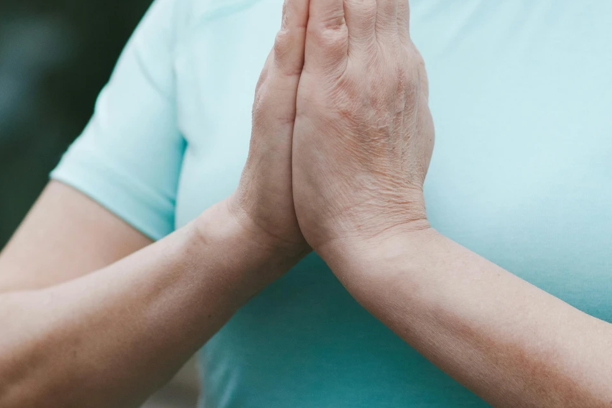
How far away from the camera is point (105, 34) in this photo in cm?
568

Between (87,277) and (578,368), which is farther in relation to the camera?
(87,277)

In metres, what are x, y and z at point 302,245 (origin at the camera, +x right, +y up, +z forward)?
(0.00, -0.04, 1.23)

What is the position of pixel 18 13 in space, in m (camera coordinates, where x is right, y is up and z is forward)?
(-1.18, 0.78, 5.73)

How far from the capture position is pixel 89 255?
139 cm

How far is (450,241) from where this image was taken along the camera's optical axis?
3.78ft

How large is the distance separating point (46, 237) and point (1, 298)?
3.2 inches

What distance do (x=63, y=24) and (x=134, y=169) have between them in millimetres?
4344

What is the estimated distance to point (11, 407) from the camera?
52.4 inches

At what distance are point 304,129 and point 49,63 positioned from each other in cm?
438

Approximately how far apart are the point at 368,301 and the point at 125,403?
0.29m

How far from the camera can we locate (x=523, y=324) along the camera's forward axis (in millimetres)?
1096

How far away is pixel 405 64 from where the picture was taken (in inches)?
46.9

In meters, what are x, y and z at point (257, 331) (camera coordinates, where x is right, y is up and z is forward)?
(-0.04, -0.12, 1.32)

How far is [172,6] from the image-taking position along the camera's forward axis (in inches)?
57.4

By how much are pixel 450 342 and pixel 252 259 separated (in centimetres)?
19

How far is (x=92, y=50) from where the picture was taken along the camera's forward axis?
5668 mm

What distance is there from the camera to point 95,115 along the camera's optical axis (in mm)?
1451

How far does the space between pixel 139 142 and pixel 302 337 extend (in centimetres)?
26
